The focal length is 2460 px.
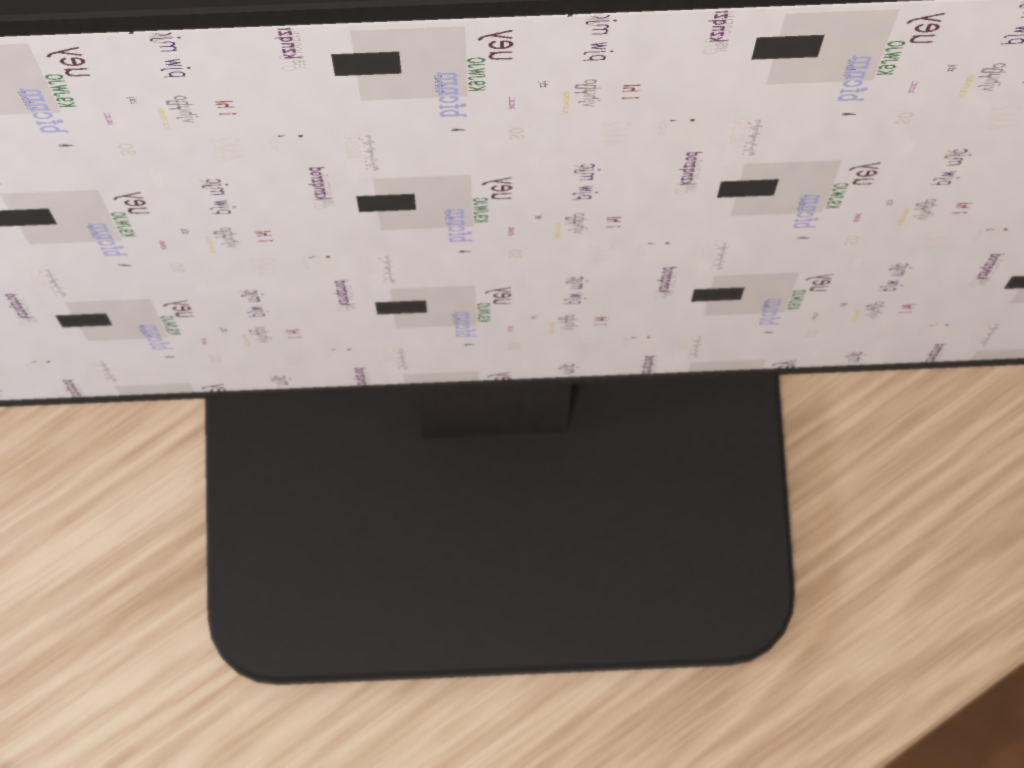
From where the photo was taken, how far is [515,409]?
89.7 cm

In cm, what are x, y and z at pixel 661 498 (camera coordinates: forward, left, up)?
(92.8, -5.6, -4.3)

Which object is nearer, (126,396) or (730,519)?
(126,396)

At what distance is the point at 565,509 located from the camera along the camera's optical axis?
0.93 meters

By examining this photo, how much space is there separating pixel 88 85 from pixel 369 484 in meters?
0.39

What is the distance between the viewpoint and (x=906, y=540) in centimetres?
93.4

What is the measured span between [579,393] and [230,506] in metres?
0.14

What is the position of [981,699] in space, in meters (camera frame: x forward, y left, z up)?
(1.776, -0.339, -0.228)

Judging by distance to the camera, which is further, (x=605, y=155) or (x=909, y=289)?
(x=909, y=289)

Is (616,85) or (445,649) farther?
(445,649)

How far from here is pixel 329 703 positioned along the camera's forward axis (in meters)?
0.92

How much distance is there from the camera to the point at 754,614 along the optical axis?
3.008 ft

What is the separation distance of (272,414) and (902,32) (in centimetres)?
43.8

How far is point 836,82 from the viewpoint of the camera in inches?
22.57

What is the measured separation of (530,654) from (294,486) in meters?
0.11

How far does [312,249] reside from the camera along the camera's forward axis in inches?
26.61

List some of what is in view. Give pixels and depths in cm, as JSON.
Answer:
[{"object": "monitor", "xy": [498, 288], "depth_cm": 71.8}]

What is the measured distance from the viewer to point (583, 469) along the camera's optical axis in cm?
93.1
